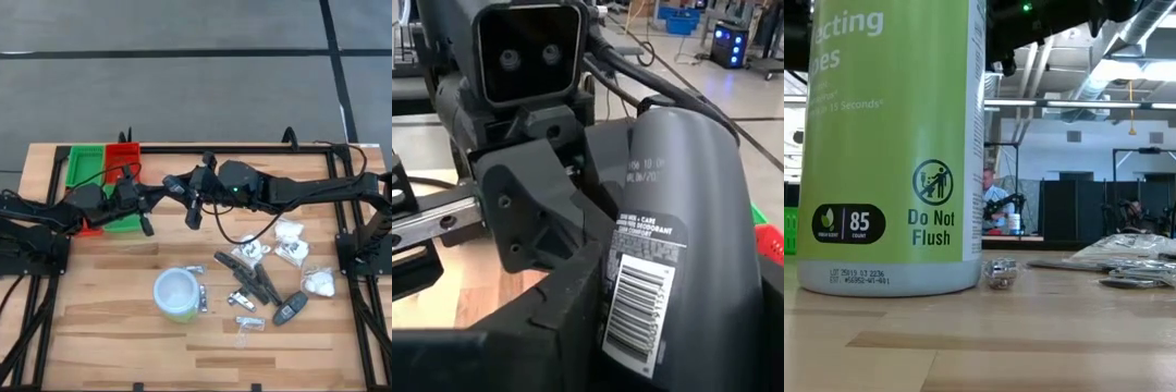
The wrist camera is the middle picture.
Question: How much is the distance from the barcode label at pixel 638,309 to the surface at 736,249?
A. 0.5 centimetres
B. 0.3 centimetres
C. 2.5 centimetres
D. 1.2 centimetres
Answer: C

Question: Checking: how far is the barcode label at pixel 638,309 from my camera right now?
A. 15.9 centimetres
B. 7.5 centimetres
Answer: B

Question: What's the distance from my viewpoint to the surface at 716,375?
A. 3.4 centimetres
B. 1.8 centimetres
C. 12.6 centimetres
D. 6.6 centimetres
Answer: D

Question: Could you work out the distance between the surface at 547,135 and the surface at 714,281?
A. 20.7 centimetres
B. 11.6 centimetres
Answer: B

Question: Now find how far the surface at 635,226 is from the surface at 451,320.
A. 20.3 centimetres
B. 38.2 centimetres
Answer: B

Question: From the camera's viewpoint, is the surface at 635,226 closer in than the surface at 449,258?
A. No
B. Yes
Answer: B

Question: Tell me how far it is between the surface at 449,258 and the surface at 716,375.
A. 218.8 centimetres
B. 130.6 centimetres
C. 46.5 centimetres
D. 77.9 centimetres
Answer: C

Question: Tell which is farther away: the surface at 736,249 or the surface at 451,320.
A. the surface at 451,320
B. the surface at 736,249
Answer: A

